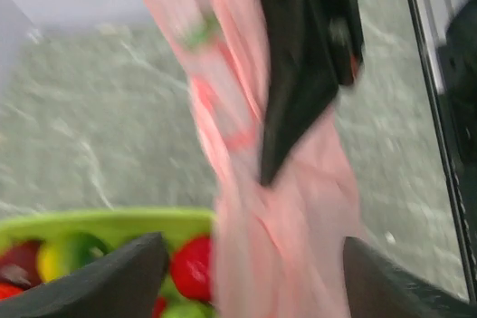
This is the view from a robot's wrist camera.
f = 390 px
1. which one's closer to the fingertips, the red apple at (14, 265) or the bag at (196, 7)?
The bag.
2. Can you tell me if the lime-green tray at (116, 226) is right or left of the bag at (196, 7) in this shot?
Left.
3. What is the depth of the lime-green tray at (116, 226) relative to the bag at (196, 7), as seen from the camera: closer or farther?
Farther.
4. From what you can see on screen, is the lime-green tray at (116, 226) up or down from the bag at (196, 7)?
Down.
